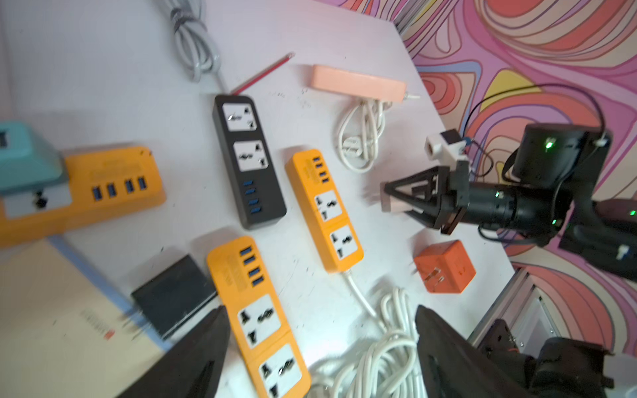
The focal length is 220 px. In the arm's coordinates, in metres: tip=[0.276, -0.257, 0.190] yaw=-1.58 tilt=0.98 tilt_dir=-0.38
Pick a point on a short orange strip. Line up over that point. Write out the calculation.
Short orange strip: pixel (256, 310)
Where the gripper would land: (246, 310)
Error right in the picture ≈ 0.010 m
Error up in the picture ≈ -0.001 m
Picture right, in the arm's axes = (cos(yaw), sin(yaw)) = (cos(-1.58), sin(-1.58)) = (-0.009, -1.000)
Picture up, in the arm's axes = (-sin(yaw), cos(yaw)) = (1.000, -0.009)
Move = error right × picture right + error up × picture up = 0.010 × (-0.009, -1.000) + (-0.001) × (1.000, -0.009) = (-0.001, -0.010) m
Target = tip + move = (0.276, -0.257) + (-0.001, -0.010) = (0.275, -0.267) m
Length of the move = √((-0.001)² + (-0.010)²) = 0.010 m
Lined up already (within 0.02 m)? 0.010 < 0.02, so yes
